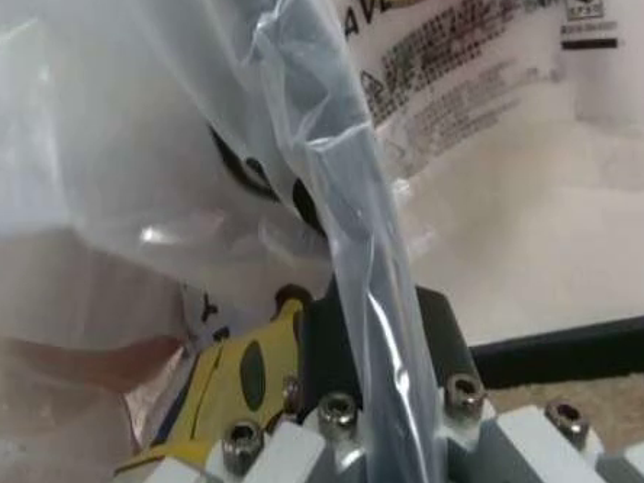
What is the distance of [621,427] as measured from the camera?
40.9cm

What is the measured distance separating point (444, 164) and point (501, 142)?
4.4cm

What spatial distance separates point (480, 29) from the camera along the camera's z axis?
33.1 centimetres

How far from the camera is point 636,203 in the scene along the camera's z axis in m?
0.362

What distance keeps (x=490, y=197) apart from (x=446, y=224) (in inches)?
1.59

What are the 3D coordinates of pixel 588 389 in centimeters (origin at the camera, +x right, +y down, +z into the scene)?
(25.3, 10.6, 44.5)

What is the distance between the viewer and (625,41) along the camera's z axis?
0.261 metres

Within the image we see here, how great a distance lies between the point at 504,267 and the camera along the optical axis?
43.3 cm

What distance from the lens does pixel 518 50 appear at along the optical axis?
0.325 meters

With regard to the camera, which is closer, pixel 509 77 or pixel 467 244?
pixel 509 77

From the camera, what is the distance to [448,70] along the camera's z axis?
0.352m

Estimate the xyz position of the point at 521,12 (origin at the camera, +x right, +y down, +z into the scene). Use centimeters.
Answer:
(12.7, -10.9, 30.9)

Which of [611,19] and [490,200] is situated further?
[490,200]

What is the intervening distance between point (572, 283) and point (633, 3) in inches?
8.42

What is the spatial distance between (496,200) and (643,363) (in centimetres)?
18.1

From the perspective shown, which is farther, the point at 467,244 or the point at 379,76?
the point at 467,244

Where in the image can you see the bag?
(353, 219)

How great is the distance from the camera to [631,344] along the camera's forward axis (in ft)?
1.368
